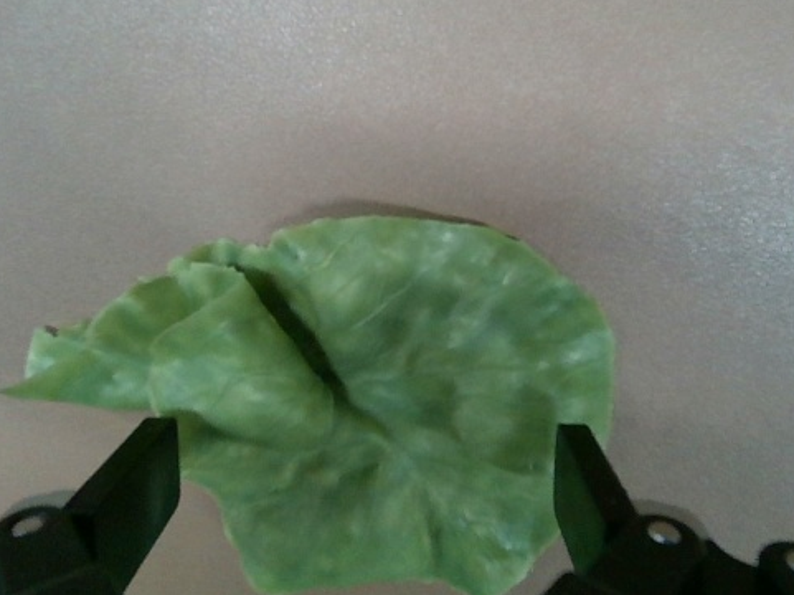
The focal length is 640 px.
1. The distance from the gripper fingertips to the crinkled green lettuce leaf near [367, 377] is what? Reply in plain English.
The gap between the jaw tips and the crinkled green lettuce leaf near [367, 377] is about 0.9 in.
